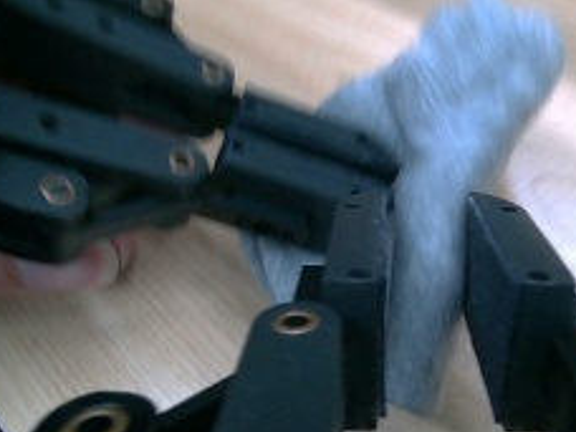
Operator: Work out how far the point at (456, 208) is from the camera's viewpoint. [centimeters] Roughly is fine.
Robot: The depth is 9 cm.
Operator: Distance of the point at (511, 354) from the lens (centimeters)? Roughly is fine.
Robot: Looks like 7 cm.
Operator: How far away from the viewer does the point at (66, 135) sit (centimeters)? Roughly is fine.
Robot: It's 11 cm away.
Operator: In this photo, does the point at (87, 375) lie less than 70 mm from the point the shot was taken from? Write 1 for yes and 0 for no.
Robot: 0
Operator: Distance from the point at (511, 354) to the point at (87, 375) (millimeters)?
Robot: I get 118 mm.
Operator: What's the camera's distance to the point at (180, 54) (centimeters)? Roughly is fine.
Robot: About 13 cm from the camera.
